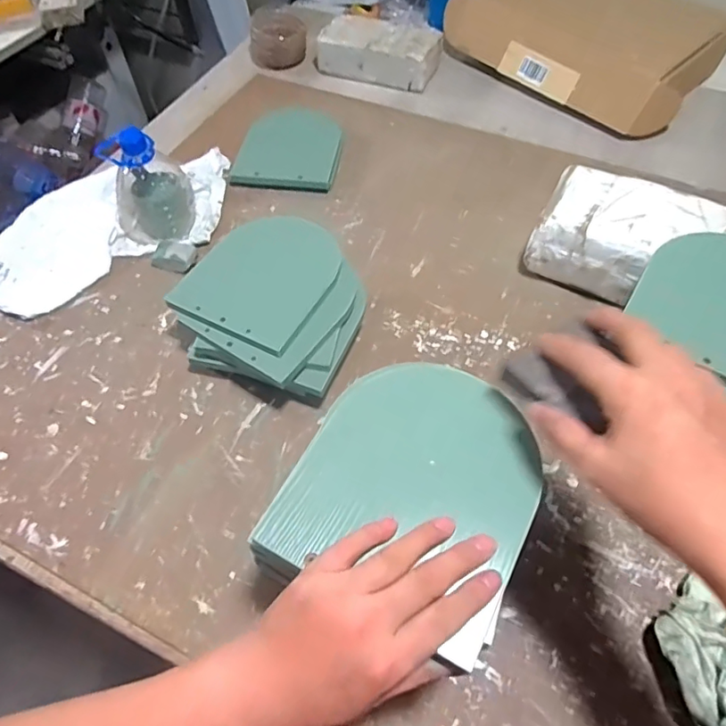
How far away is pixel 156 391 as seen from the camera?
615 mm

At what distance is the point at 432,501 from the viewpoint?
34.4 cm

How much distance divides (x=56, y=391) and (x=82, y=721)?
431 mm

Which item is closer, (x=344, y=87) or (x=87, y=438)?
(x=87, y=438)

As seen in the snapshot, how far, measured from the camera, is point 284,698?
0.275 m

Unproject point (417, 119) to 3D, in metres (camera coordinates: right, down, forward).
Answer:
(0.090, -0.400, 0.884)

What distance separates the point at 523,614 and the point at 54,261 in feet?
2.294

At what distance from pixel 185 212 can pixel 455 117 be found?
49.2 cm

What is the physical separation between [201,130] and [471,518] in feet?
2.802

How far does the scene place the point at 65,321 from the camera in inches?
26.76

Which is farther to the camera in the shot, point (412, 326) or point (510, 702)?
point (412, 326)

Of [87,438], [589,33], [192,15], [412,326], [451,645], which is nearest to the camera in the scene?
[451,645]

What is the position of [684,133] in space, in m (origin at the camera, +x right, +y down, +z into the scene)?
(0.525, -0.375, 0.877)

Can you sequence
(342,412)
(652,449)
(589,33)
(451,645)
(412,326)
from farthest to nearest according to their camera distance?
(589,33) → (412,326) → (342,412) → (451,645) → (652,449)

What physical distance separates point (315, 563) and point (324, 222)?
55.4cm

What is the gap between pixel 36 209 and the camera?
75.4cm

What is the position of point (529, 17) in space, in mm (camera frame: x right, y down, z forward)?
(292, -606, 943)

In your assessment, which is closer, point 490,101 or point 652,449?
point 652,449

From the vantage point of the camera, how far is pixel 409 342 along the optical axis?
647 millimetres

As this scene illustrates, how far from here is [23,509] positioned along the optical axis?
0.539m

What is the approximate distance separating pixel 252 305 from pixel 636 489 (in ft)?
1.366

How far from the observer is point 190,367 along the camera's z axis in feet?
2.062

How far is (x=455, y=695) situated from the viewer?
1.441 ft
